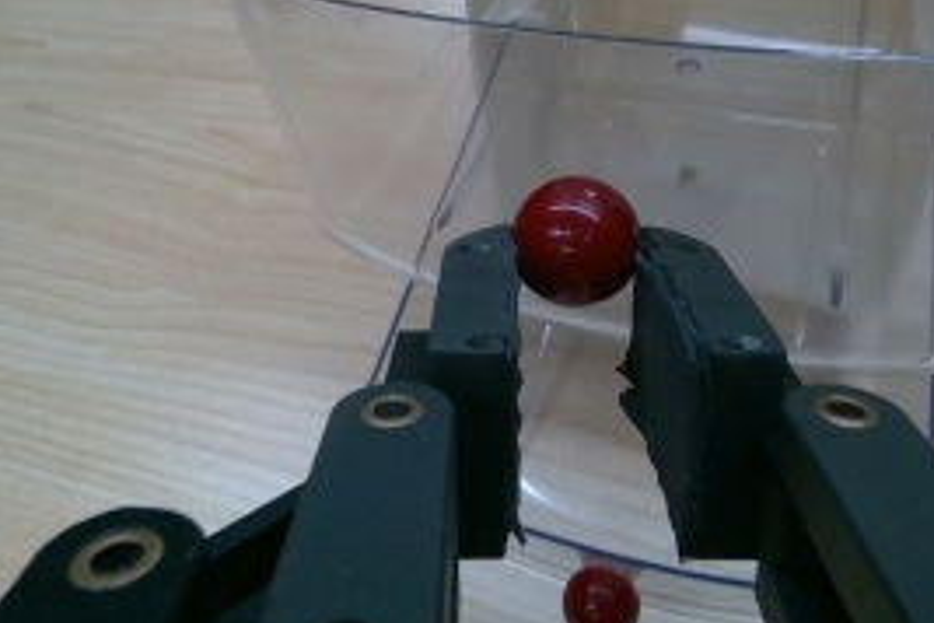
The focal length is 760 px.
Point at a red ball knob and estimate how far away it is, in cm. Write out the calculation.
Pixel: (571, 236)
Opposite edges: (575, 176), (575, 306)
Size in pixels = 306 − 176 = 130 px
Physical size ≈ 1.9 cm
Depth = focal length × physical size / size in pixels = 760 × 1.9 / 130 = 11.1 cm
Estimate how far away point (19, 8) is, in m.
0.486
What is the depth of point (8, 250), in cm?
32.3
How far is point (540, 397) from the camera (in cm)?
24.5
